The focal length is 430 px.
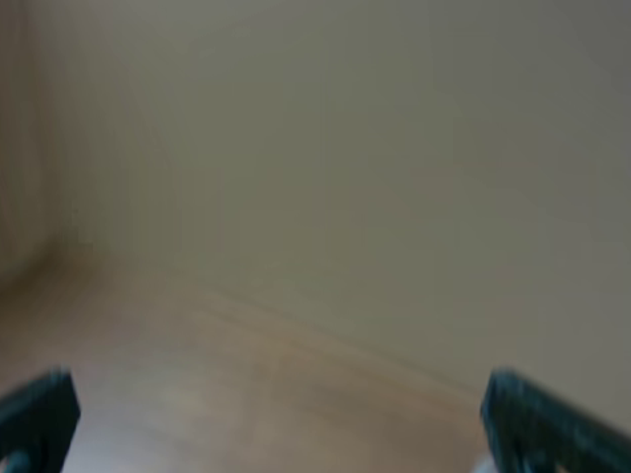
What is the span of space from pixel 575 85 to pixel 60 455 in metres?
0.47

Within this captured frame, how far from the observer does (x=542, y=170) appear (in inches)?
18.16

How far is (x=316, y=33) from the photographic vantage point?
435 mm

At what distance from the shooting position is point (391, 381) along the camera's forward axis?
0.64m

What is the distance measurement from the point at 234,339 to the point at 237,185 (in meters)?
0.23

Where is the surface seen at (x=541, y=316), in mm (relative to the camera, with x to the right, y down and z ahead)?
(295, 105, 584)

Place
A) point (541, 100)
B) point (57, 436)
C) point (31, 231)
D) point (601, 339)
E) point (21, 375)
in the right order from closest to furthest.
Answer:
point (57, 436)
point (541, 100)
point (21, 375)
point (601, 339)
point (31, 231)

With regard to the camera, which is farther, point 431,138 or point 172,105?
point 172,105

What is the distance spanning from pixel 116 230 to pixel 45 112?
211 millimetres

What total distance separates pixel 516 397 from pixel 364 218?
1.576ft

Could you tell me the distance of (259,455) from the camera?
51.9 centimetres

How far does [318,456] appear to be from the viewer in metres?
0.53

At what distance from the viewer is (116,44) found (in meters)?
0.50

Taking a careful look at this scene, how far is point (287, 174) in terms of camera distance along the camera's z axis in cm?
55.2

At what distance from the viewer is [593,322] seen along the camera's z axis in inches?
22.37

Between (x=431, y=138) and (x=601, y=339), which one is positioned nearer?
(x=431, y=138)

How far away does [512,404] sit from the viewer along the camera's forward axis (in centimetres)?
8.6

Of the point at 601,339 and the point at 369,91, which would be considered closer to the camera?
the point at 369,91

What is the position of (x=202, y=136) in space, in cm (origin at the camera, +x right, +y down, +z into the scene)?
(-14.6, -13.0, 54.8)

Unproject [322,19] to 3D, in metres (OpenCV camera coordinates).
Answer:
(0.006, -0.214, 0.426)

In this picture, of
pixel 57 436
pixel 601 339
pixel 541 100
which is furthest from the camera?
pixel 601 339

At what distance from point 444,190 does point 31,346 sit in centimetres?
56.9

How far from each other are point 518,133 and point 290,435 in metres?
0.44
